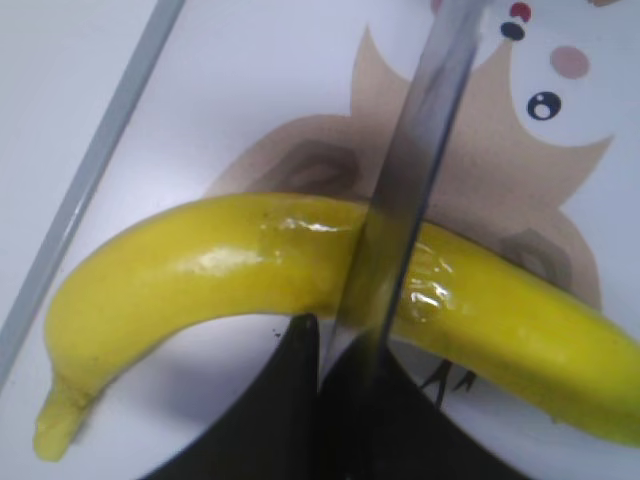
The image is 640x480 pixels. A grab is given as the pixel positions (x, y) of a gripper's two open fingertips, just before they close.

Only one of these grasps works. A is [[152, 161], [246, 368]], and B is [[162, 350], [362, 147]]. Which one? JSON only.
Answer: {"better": "A", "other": "finger_hits_object"}

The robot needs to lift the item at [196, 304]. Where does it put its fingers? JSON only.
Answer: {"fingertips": [[135, 191], [224, 352]]}

